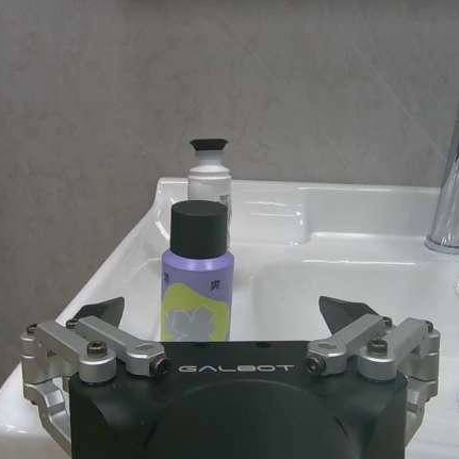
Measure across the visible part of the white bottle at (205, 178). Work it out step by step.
Real size ≈ 3.9 cm
Edge pixels: (187, 178), (231, 178)
Apparent size = 231 - 187 = 44 px
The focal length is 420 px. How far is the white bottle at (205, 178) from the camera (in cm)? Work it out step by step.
Distance = focal length × real size / apparent size = 420 × 3.9 / 44 = 37.2 cm
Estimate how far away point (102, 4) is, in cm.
56.1
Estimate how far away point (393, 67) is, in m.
0.55
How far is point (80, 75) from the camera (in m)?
0.59
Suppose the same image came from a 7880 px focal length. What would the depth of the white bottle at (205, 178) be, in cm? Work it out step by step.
Distance = focal length × real size / apparent size = 7880 × 3.9 / 44 = 698.5 cm
